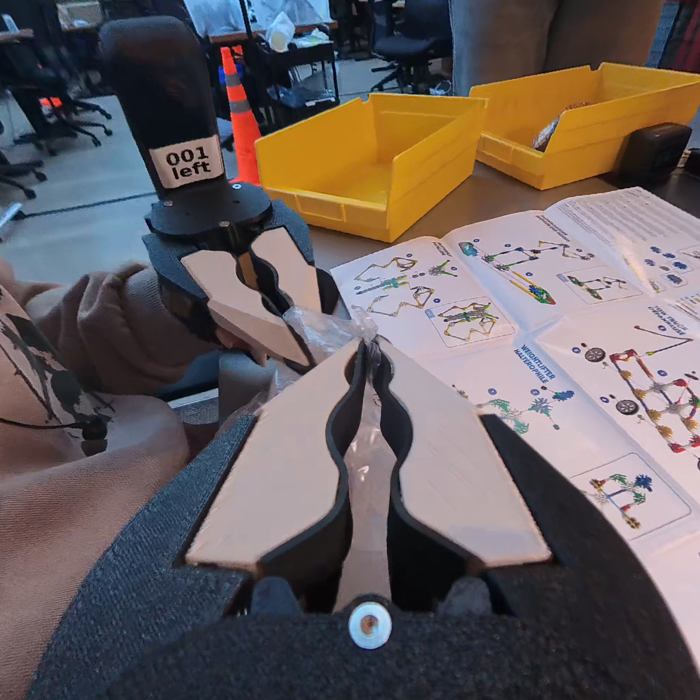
How far off is the crumpled bag at (328, 325) from whoever took this picture?
Answer:
17.6 cm
For this image, determine the depth of the folded-out instruction sheet at (609, 367).
Answer:
29.8 cm
Camera distance of point (605, 586)?
Answer:
5.5 cm
